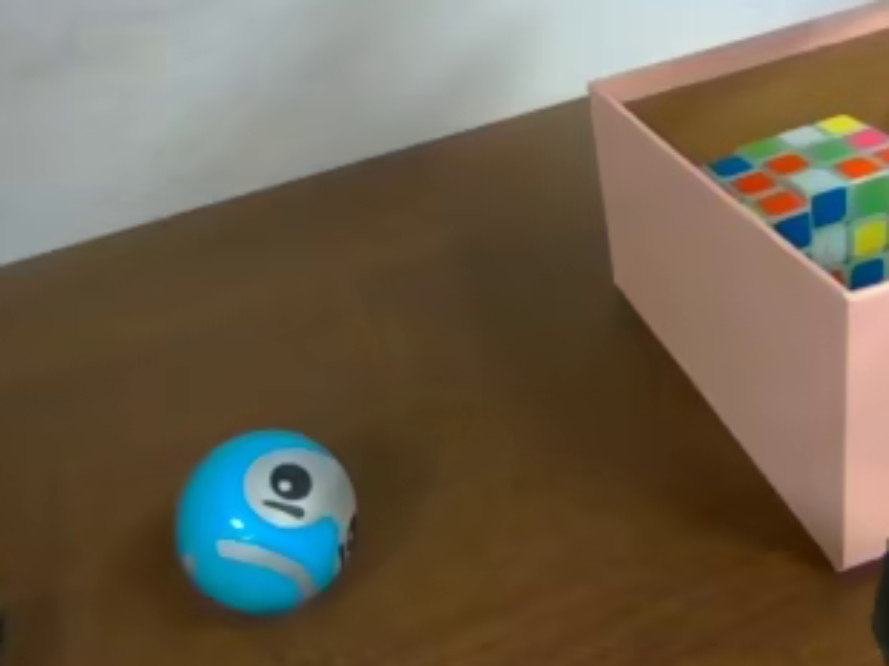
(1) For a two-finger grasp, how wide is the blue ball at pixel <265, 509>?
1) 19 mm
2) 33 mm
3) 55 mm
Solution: 3
